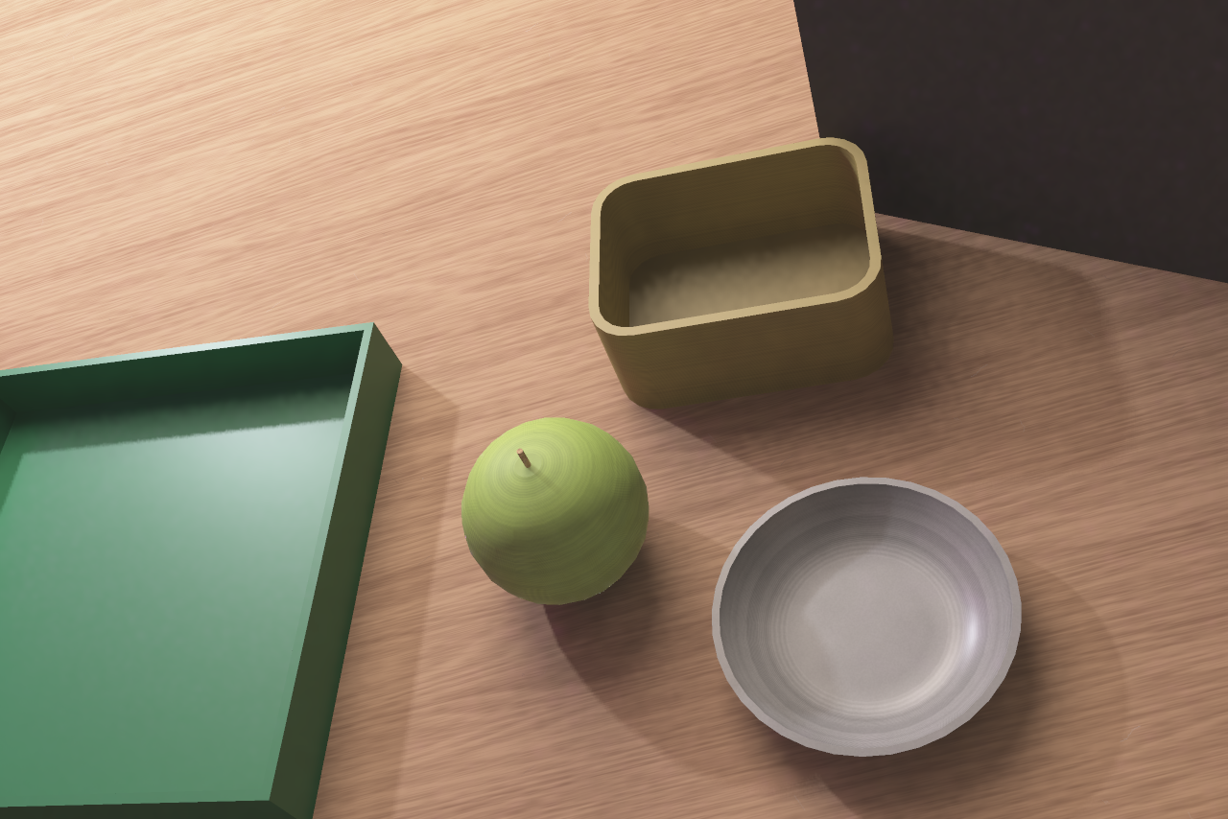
(1) the bowl at pixel (866, 617) further than 90 cm from cam
Solution: No.
(2) the spot at pixel (1003, 665) further than 89 cm from cam
Solution: No.
(3) the bin at pixel (736, 262) further than 100 cm from cam
Solution: No.
(4) the spot at pixel (259, 383) further than 33 cm from cam
Solution: Yes.
(5) the spot at pixel (546, 585) further than 20 cm from cam
Solution: Yes.
(6) the spot at pixel (460, 735) further than 20 cm from cam
Solution: Yes.
(7) Under 110 cm from the camera, the spot at pixel (1143, 210)?
Solution: Yes.
(8) Tell me if the spot at pixel (352, 402) is nearer to the camera than 90 cm.
Solution: Yes.
